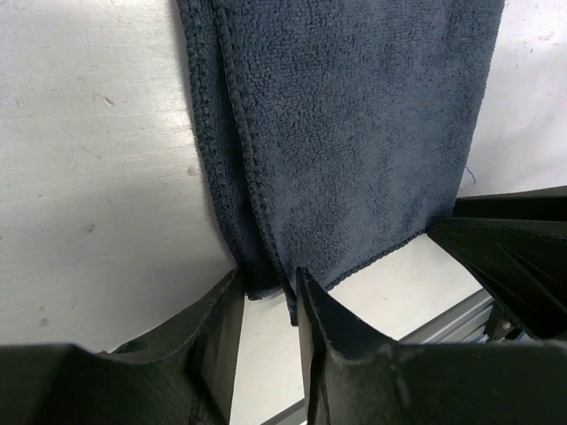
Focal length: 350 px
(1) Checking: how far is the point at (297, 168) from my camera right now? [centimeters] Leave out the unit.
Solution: 13
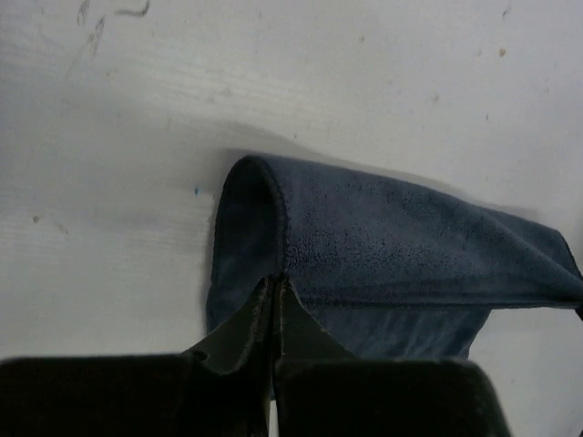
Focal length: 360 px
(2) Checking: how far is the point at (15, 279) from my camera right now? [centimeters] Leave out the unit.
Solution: 18
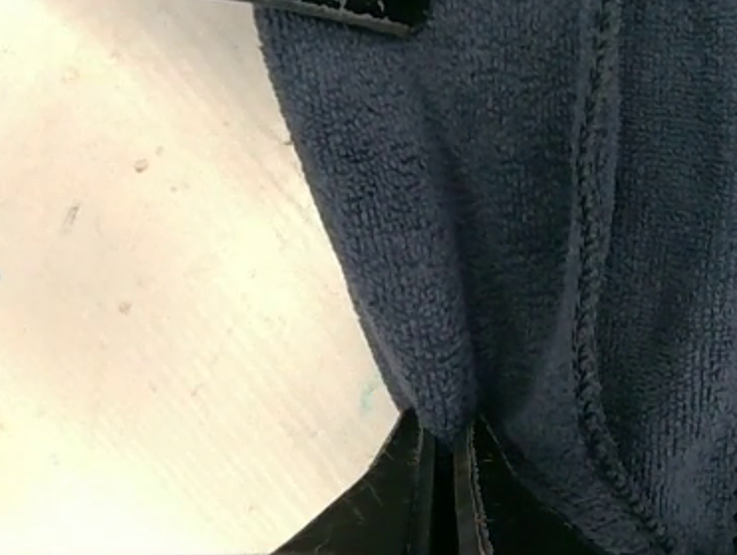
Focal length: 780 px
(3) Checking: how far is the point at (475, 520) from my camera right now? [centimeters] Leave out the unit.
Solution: 9
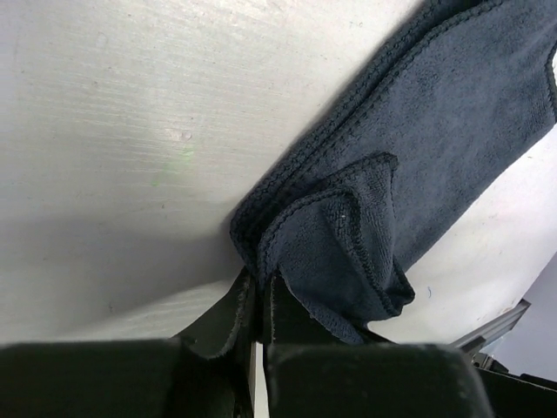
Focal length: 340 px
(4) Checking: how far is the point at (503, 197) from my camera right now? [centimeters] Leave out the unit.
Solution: 30
